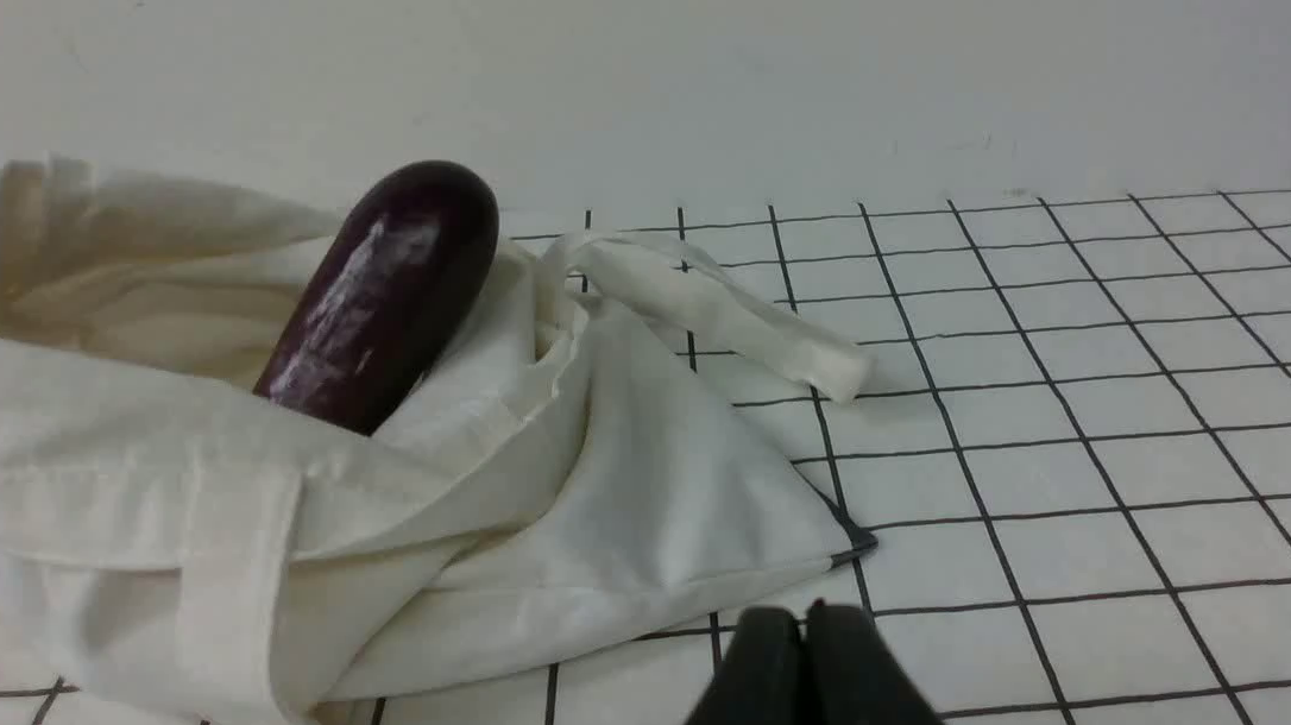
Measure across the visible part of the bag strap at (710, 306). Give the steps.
Real size ≈ 13.2 cm
Endpoints: (540, 259), (862, 349)
Apparent size = sqrt((862 - 540)^2 + (349 - 259)^2) = 334 px
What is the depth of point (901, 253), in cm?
55.7
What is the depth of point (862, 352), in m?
0.429
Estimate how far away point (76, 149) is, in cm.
56.4
